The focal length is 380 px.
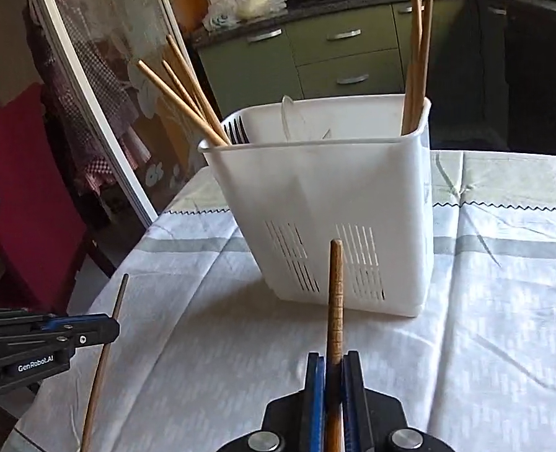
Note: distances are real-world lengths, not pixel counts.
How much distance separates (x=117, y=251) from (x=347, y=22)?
5.222ft

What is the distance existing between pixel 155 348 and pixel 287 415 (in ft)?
0.94

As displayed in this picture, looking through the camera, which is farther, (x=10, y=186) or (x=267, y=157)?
(x=10, y=186)

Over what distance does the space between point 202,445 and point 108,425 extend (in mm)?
104

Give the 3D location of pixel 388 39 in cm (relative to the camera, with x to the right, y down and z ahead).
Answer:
(46.0, -84.6, 151.5)

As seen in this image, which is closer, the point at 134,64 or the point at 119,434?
the point at 119,434

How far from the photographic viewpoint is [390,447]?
7.2 centimetres

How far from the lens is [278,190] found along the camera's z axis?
0.24 metres

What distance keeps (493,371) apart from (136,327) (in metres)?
0.34

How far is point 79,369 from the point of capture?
349 mm

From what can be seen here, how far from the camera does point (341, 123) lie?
0.26 meters

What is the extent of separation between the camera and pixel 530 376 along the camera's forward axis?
0.677 ft

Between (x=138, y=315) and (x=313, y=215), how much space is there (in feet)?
0.80

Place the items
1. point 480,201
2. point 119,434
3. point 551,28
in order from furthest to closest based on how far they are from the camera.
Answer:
point 551,28, point 480,201, point 119,434

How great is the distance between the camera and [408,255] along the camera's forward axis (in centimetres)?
23.4

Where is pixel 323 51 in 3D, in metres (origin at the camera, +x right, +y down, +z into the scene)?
(0.179, -0.786, 1.577)

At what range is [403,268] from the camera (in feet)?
0.80

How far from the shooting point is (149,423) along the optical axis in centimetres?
27.6

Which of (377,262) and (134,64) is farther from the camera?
(134,64)

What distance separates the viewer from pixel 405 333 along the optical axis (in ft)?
0.89

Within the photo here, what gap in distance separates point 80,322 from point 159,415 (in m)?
0.11

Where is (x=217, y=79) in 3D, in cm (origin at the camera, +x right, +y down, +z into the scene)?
(-29.1, -68.7, 168.1)

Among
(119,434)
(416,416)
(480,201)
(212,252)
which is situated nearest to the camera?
(416,416)
